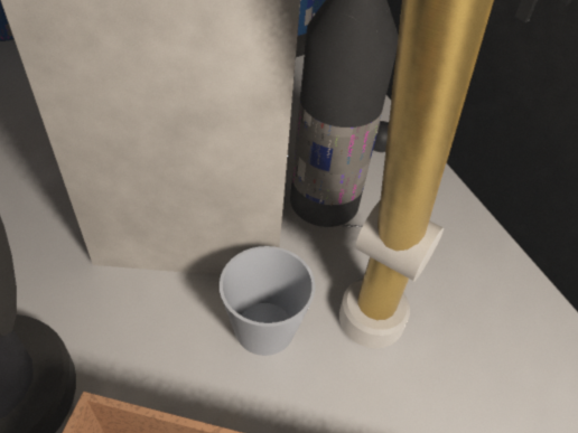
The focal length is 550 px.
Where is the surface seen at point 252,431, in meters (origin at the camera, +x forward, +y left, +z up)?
(0.501, 0.033, -0.195)

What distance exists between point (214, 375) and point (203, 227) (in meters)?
0.14

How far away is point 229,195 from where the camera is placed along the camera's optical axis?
0.51 meters

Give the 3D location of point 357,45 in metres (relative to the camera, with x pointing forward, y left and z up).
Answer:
(0.486, -0.061, 0.151)

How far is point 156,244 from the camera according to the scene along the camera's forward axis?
0.57 meters

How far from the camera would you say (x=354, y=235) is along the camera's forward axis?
0.66 m

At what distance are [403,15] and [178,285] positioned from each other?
16.44 inches

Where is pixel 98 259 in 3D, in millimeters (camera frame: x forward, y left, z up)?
(600, 206, -46)

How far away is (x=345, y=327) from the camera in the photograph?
56.2cm

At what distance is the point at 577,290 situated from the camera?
80.1cm

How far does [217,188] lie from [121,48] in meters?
0.15

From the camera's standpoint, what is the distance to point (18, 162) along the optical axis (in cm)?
70.3

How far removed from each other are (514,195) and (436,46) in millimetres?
681

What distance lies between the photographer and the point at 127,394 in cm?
51.7

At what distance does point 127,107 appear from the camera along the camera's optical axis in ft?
1.45

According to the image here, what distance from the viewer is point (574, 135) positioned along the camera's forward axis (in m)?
0.73
